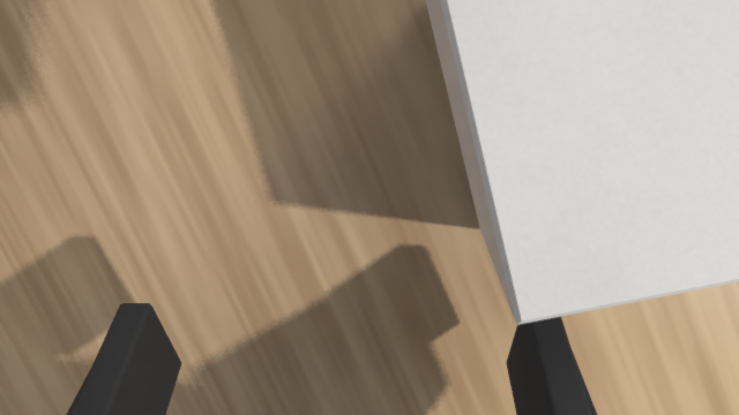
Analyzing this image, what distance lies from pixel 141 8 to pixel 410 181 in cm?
8.5

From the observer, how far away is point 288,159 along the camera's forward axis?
0.139 metres

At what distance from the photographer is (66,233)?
15.2 cm

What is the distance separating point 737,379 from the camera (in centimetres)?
13.5

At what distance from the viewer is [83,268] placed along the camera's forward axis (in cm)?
15.3

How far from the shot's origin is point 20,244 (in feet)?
0.507

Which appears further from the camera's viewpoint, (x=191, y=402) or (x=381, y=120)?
(x=191, y=402)

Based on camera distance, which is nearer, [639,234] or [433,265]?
[639,234]

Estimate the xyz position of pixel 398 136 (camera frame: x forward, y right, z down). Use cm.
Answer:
(13.4, 0.8, -1.9)

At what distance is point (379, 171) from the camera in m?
0.137

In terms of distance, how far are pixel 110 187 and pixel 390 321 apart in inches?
3.51

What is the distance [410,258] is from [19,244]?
11.8 centimetres

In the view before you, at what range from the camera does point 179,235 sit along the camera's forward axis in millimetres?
147

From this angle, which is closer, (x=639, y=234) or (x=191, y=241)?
(x=639, y=234)

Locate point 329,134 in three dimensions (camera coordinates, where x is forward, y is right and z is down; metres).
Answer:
(0.137, -0.011, -0.020)

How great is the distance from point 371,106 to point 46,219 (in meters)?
0.102

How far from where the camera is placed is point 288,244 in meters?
0.144
